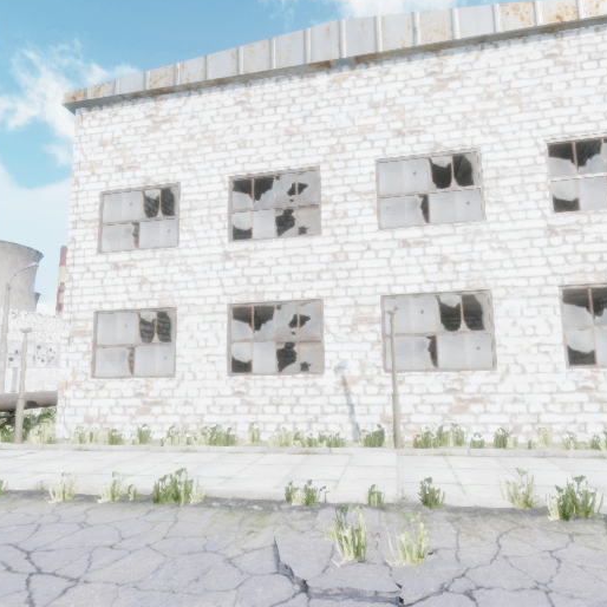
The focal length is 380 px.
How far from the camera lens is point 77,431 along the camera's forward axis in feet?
39.0

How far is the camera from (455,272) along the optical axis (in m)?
9.94

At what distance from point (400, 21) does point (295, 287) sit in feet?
27.1

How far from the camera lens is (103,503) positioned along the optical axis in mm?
5735

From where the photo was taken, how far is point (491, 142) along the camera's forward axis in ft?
33.7

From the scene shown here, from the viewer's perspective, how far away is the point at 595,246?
362 inches

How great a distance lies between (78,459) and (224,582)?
7.08 meters

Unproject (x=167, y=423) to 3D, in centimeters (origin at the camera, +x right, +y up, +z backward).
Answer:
(-396, -354, -1121)

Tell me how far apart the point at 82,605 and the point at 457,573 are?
129 inches

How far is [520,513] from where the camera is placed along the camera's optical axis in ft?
15.1

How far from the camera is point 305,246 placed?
36.4 feet

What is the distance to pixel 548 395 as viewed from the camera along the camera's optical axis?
8.88 meters

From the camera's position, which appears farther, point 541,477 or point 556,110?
point 556,110

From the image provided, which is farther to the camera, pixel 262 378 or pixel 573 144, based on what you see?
pixel 573 144

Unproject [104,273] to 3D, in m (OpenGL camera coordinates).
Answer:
(-6.28, 0.92, -12.59)

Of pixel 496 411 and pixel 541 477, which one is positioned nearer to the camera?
pixel 541 477

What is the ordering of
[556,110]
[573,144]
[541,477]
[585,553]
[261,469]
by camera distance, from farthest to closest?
[573,144]
[556,110]
[261,469]
[541,477]
[585,553]

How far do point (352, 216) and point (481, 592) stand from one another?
9.31 metres

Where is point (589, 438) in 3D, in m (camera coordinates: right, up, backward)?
(6.93, -3.27, -8.50)

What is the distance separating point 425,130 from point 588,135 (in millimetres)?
4217

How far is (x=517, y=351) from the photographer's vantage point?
363 inches

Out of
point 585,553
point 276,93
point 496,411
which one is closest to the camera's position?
point 585,553

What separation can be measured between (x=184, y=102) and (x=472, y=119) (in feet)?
29.5
